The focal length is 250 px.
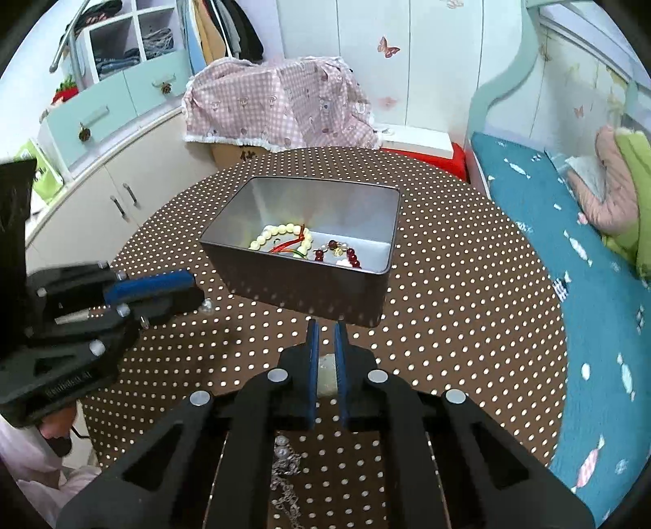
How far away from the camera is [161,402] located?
0.155 metres

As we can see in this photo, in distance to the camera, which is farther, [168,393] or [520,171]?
[520,171]

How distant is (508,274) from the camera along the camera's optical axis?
206 mm

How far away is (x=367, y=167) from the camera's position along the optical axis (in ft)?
1.157

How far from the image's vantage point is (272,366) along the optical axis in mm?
177

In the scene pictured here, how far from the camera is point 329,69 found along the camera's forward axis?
2.975ft

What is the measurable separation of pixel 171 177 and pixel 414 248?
1.031 meters

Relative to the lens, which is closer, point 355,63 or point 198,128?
point 198,128

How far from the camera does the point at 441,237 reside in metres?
0.247

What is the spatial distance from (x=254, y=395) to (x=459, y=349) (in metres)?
0.164

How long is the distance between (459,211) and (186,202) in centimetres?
39.1

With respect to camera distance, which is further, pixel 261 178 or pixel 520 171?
pixel 520 171

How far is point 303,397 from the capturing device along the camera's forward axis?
7.3 cm

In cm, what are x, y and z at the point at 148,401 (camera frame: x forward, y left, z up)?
(15.3, 15.3, -11.9)

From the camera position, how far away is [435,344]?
0.176 meters

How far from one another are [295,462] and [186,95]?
47.57 inches

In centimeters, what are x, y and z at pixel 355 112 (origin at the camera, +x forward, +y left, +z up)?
(110.9, -15.4, 77.4)
